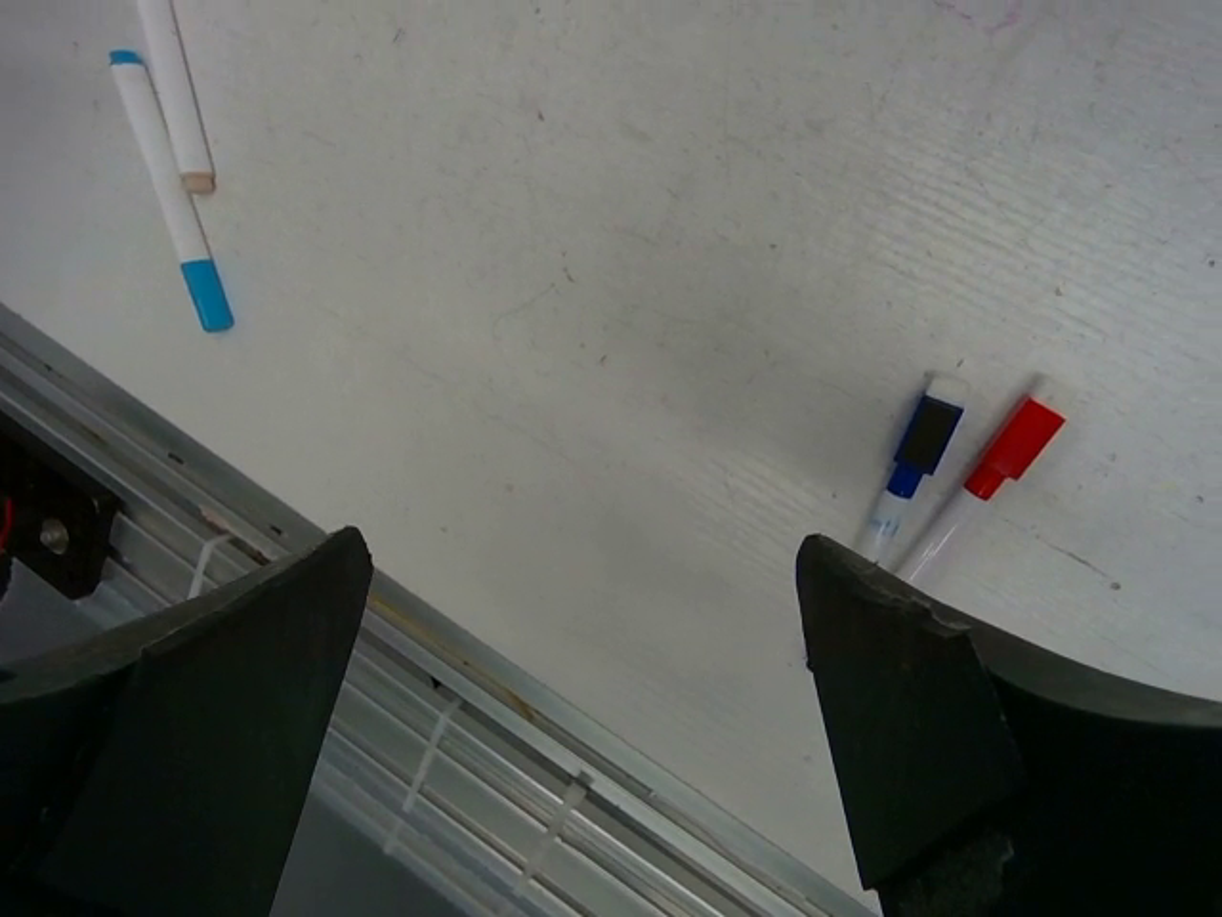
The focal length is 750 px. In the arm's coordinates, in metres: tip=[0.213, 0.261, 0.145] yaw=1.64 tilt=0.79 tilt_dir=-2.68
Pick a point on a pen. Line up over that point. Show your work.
Pen: pixel (940, 409)
Going straight down, the gripper lands at: (725, 459)
Gap right in the picture ≈ 0.069 m
Gap up in the picture ≈ 0.022 m
Picture right, in the arm's axes = (cos(yaw), sin(yaw)) = (cos(1.64), sin(1.64)) = (-0.069, 0.998)
Picture up, in the arm's axes = (-sin(yaw), cos(yaw)) = (-0.998, -0.069)
Move = gap right × picture right + gap up × picture up = 0.069 × (-0.069, 0.998) + 0.022 × (-0.998, -0.069) = (-0.027, 0.067) m
Goal = tip + move = (0.213, 0.261) + (-0.027, 0.067) = (0.186, 0.328) m
Length of the move = √((-0.027)² + 0.067²) = 0.072 m
Already lined up (within 0.02 m)? 0.072 ≥ 0.02, so no
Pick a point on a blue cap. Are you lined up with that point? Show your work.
Blue cap: pixel (201, 276)
Going straight down, the gripper lands at: (725, 459)
Gap right in the picture ≈ -0.233 m
Gap up in the picture ≈ 0.069 m
Picture right, in the arm's axes = (cos(yaw), sin(yaw)) = (cos(1.64), sin(1.64)) = (-0.069, 0.998)
Picture up, in the arm's axes = (-sin(yaw), cos(yaw)) = (-0.998, -0.069)
Move = gap right × picture right + gap up × picture up = -0.233 × (-0.069, 0.998) + 0.069 × (-0.998, -0.069) = (-0.053, -0.237) m
Goal = tip + move = (0.213, 0.261) + (-0.053, -0.237) = (0.160, 0.024) m
Length of the move = √((-0.053)² + (-0.237)²) = 0.243 m
Lined up (within 0.02 m)? 0.243 ≥ 0.02, so no
